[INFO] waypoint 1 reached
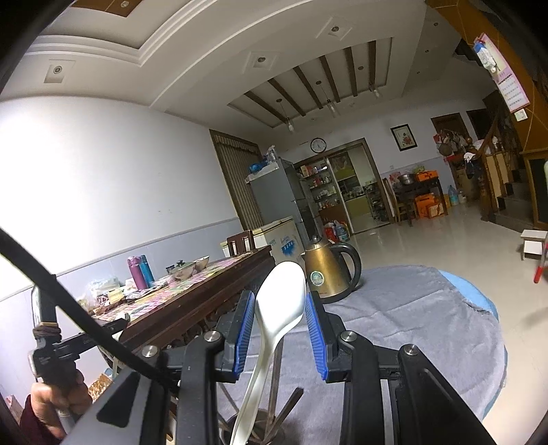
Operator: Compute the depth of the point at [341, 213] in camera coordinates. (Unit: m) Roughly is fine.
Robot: 4.6 metres
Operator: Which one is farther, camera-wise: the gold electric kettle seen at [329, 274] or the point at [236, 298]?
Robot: the point at [236, 298]
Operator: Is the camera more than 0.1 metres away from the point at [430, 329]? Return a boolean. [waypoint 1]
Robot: true
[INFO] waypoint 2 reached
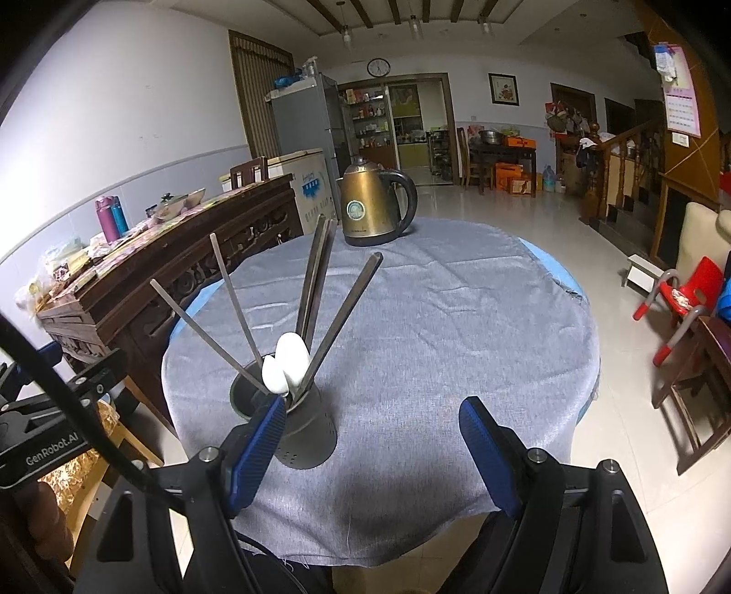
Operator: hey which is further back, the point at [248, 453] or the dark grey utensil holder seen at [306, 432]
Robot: the dark grey utensil holder seen at [306, 432]
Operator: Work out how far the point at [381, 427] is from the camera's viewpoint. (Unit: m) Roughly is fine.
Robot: 0.3 metres
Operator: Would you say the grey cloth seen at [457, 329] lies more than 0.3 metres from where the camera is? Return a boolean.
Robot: true
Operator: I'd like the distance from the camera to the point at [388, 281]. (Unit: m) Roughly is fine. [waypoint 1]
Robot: 0.6 metres
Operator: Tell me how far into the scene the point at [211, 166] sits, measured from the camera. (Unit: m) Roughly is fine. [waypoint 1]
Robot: 2.6 metres
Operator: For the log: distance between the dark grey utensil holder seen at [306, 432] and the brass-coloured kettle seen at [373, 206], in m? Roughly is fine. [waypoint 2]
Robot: 0.6 metres
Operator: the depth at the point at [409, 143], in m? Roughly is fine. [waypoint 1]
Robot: 3.6 metres
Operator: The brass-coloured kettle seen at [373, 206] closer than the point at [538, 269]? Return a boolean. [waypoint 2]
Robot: false
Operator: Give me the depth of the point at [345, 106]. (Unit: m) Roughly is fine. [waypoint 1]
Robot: 3.5 metres
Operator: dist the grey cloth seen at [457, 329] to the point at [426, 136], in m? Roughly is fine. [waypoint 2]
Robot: 4.9 metres
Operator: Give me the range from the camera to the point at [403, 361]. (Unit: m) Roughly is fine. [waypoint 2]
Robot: 0.4 metres
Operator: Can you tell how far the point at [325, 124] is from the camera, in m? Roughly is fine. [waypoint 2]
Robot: 2.4 metres
